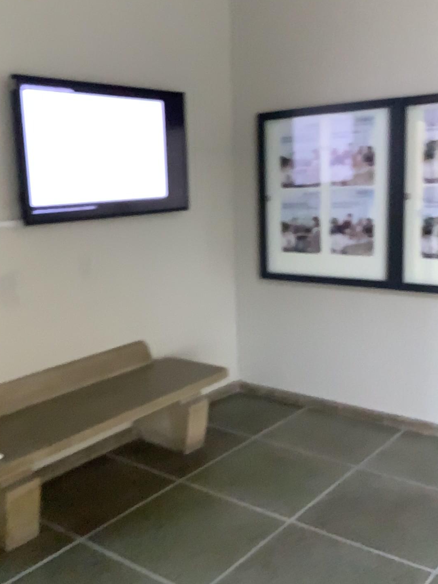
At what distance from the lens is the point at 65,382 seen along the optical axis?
3.61 m

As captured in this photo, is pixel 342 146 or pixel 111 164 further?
pixel 342 146

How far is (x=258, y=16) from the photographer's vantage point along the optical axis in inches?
171

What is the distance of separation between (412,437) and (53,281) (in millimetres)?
2294

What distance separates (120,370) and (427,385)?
1.86 m

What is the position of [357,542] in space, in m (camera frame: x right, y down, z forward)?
(0.60, 1.09, 2.93)

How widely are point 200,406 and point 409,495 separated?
47.9 inches

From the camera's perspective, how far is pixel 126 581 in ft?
8.78

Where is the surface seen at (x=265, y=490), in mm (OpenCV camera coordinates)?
(234, 1010, 3407)

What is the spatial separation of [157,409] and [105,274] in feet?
2.76

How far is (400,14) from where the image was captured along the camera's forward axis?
12.4ft

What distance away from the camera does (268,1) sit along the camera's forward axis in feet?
14.1

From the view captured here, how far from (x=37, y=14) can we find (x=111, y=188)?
982 mm

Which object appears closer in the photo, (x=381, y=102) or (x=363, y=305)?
(x=381, y=102)

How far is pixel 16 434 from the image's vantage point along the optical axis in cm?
300

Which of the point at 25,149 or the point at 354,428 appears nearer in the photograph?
the point at 25,149

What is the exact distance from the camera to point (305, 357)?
4.58 metres

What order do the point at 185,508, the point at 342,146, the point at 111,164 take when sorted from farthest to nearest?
the point at 342,146 → the point at 111,164 → the point at 185,508

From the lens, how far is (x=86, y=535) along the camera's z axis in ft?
9.86

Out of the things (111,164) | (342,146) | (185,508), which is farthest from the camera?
(342,146)

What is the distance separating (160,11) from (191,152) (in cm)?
88

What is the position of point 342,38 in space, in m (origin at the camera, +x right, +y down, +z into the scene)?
(0.74, -1.53, 4.01)

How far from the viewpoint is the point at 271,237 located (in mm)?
4507
